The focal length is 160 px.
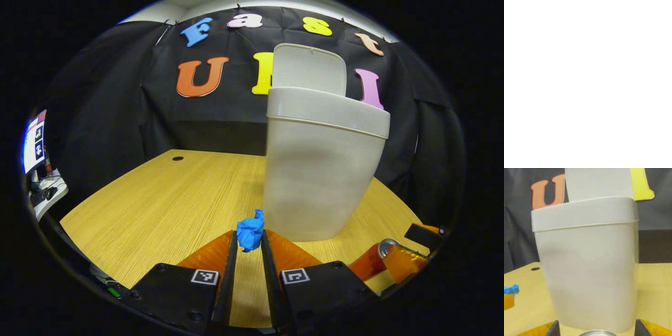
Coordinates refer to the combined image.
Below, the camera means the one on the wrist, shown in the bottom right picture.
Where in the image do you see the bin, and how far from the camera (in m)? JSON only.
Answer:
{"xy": [589, 269], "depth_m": 0.274}

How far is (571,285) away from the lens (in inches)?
11.79

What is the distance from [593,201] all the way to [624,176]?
21.7 centimetres

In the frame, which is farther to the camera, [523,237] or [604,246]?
[523,237]

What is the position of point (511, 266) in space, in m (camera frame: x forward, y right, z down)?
(1.154, -0.640, 0.132)

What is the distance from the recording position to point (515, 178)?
1063 mm

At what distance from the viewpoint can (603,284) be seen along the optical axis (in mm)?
273

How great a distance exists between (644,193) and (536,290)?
2.264ft

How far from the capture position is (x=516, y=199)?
3.488 ft

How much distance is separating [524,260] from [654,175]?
1.086m

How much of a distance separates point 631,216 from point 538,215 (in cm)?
17.5

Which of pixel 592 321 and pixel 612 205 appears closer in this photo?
pixel 612 205

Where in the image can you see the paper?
(510, 289)

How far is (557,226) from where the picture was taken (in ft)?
0.892

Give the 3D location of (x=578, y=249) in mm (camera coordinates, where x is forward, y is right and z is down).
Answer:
(269, -17, -6)

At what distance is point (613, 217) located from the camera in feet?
0.770

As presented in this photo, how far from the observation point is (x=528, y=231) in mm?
1051

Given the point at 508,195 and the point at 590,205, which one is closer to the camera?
the point at 590,205

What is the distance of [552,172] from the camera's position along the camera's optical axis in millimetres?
897
